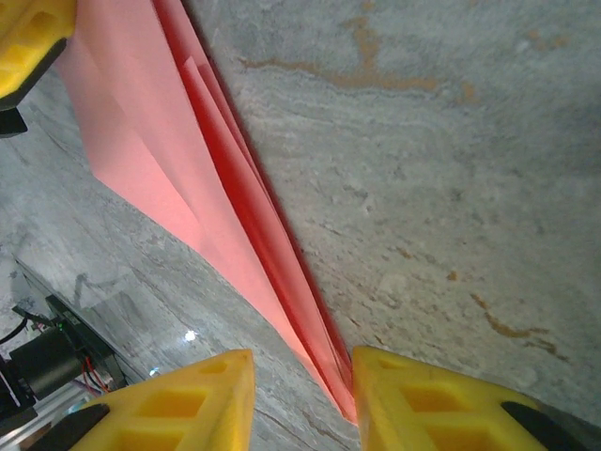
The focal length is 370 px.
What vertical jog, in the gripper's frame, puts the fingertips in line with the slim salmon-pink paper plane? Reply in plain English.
The end-effector-frame vertical offset from the gripper line to the slim salmon-pink paper plane comes out to 4.8 cm up.
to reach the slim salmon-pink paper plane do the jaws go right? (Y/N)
N
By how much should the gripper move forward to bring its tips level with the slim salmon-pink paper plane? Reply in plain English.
The axial distance from the jaws to the slim salmon-pink paper plane is 4.1 cm.
